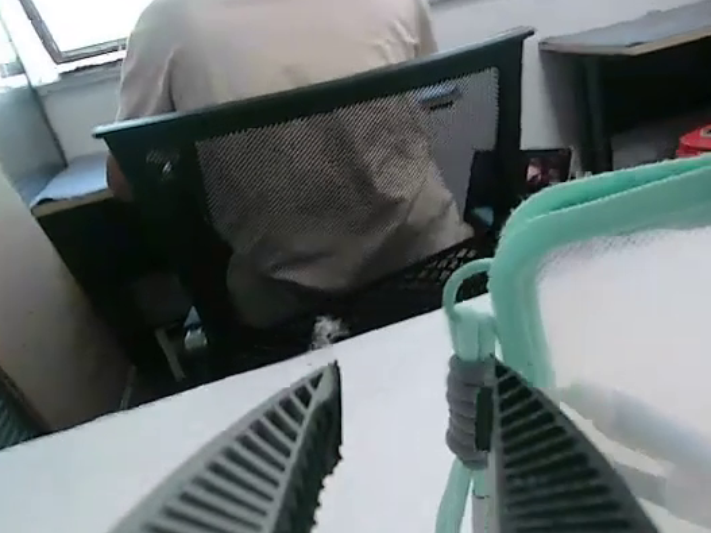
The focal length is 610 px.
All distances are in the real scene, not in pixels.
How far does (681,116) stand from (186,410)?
8.479 ft

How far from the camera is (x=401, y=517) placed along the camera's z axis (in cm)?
35.2

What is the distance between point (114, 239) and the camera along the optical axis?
1.743 metres

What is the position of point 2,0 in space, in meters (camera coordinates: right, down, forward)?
(-1.031, -0.776, 1.809)

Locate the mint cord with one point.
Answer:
(451, 514)

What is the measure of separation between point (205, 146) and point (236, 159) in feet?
0.130

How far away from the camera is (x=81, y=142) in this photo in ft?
6.642

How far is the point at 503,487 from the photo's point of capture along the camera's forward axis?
95 mm

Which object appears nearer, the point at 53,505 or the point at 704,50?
the point at 53,505

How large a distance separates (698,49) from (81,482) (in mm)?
2708

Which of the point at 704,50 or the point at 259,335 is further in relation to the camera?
the point at 704,50

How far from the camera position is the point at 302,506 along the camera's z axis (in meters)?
0.103

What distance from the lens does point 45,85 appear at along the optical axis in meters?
1.937

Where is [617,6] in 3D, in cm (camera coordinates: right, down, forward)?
(103.6, -103.1, 237.2)

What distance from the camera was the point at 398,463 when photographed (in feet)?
1.291

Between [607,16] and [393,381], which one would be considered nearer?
[393,381]

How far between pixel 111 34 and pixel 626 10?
1921 millimetres

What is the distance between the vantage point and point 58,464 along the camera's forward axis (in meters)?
0.500
